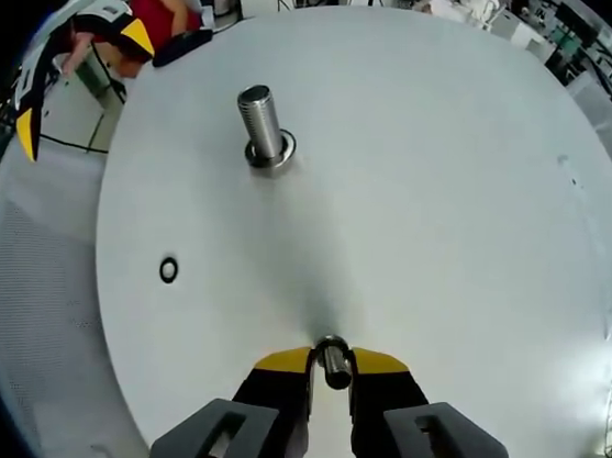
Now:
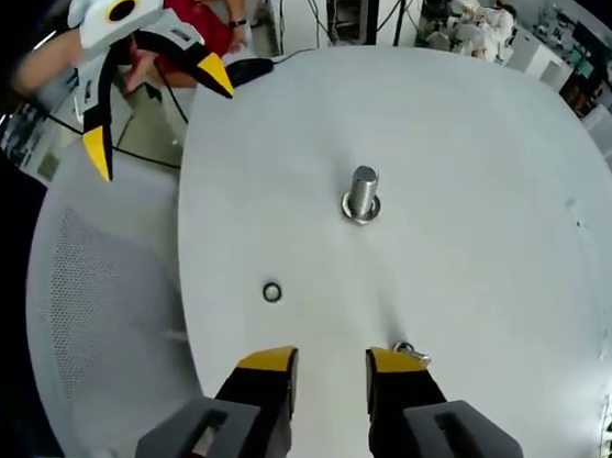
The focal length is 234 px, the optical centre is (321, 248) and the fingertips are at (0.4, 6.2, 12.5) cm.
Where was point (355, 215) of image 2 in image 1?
[261, 160]
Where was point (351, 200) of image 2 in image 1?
[256, 141]
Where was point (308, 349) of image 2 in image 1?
[212, 338]
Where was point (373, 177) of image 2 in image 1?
[262, 94]
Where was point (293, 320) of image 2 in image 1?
[190, 303]
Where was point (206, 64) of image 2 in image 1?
[129, 30]
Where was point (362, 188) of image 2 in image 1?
[256, 114]
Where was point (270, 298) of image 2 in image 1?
[167, 278]
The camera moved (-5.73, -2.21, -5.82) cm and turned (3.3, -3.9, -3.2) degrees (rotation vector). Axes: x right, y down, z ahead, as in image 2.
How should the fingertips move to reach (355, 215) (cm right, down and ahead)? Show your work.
In image 1: (261, 160)
Lens distortion: small
Corrected for the turn = (261, 160) rotated by (-3.3, 3.9, 3.2) degrees = (283, 174)
Shift in x = 283 - 355 = -72 px
Pixels from centre = 283 - 321 = -38 px
Depth = (focal length × move right - pixels from centre × move ahead) / shift = (234 × (-5.73) - (-38) × (-5.82)) / (-72) = (-1340.82 - 221.16) / (-72) = -1561.98 / (-72) = 21.7 cm
Right of the camera = (x - centre x) × depth / focal length = (355 - 321) × 21.7 / 234 = 3.2 cm
Down from the camera = (y - centre y) × depth / focal length = (215 - 248) × 21.7 / 234 = -3.1 cm
Offset = (right, down, depth) - fingertips = (3.2, -3.1, 21.7) - (0.4, 6.2, 12.5) = (2.8, -9.3, 9.2) cm
If I closed now, would that point be between the fingertips? no
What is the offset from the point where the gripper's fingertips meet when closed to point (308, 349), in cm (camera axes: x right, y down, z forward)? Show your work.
In image 1: (212, 338)
Lens distortion: too large to triangulate
Depth by eye ≈ 19.1 cm
Right of the camera ≈ -1.2 cm
Down from the camera ≈ 8.8 cm
Offset = (right, down, depth) - fingertips = (-1.2, 8.8, 19.1) - (0.4, 6.2, 12.5) = (-1.6, 2.6, 6.6) cm
If I closed now, would that point be between the fingertips? no
